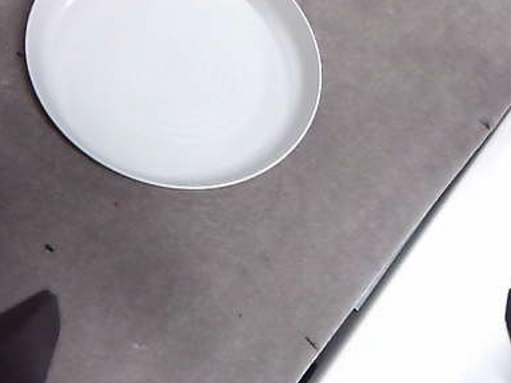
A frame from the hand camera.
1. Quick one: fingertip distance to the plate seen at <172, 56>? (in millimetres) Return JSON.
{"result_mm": 304}
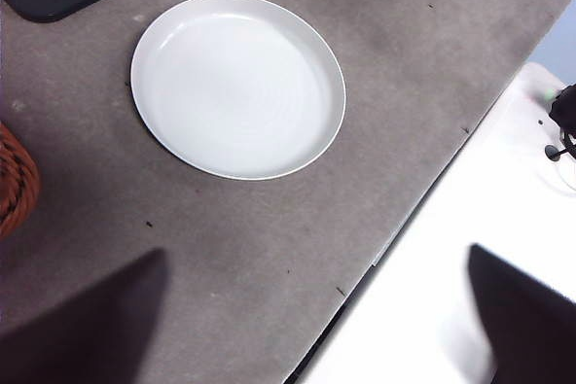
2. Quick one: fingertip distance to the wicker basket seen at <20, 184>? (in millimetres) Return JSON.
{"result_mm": 227}
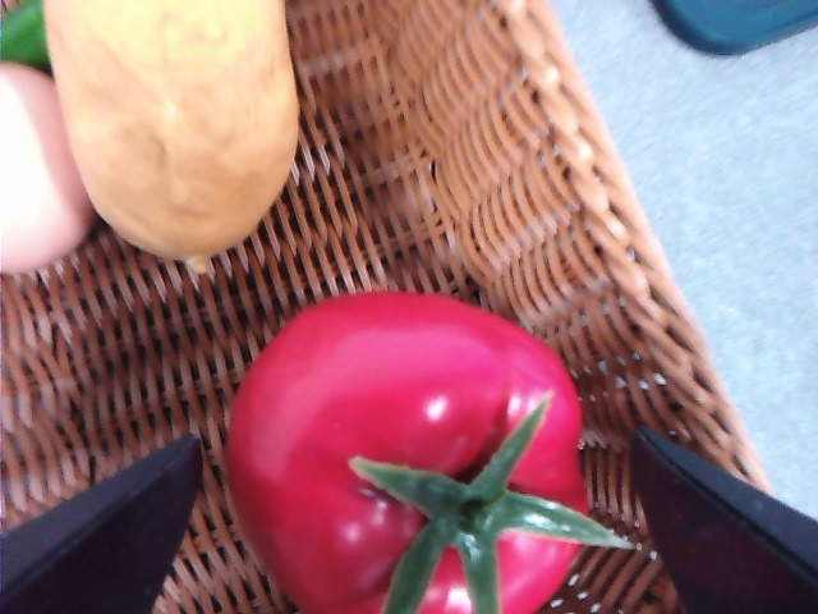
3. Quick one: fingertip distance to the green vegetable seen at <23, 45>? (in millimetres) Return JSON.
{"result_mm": 166}
